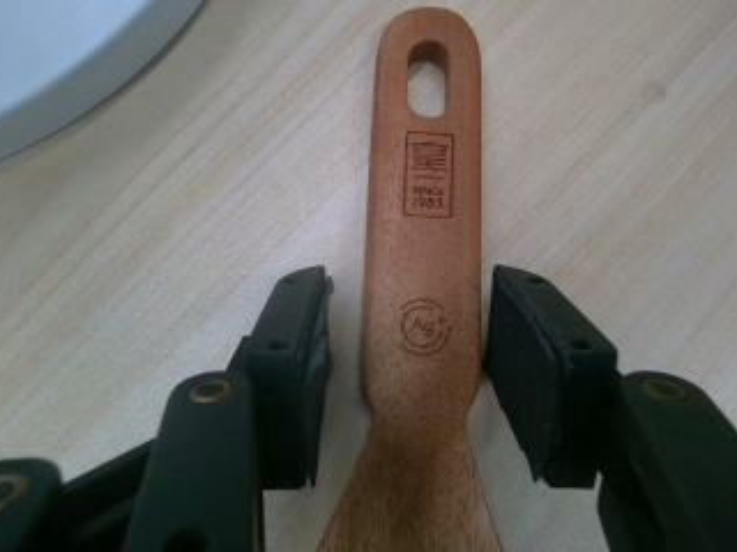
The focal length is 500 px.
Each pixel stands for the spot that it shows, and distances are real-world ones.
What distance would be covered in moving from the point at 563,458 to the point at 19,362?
112mm

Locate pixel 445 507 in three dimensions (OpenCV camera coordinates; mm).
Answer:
(15, 47, 100)

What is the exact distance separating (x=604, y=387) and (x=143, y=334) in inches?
3.67

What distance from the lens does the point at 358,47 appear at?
0.417ft

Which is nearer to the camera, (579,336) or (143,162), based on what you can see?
(579,336)

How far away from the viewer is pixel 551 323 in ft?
0.246

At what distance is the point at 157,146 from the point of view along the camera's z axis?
0.120 meters

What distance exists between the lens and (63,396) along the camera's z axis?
0.108m

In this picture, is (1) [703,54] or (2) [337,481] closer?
(2) [337,481]

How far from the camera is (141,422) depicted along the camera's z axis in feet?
0.353

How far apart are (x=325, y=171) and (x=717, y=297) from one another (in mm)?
98

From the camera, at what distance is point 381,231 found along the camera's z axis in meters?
0.109

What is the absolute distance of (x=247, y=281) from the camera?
0.114m

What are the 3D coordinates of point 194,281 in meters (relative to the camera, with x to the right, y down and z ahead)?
(-0.040, 0.001, 0.114)

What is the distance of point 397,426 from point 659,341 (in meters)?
0.065

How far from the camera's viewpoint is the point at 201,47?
0.125 metres

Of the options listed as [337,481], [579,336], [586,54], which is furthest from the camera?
[586,54]

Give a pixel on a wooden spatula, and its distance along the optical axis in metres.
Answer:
[424, 286], 0.107 metres
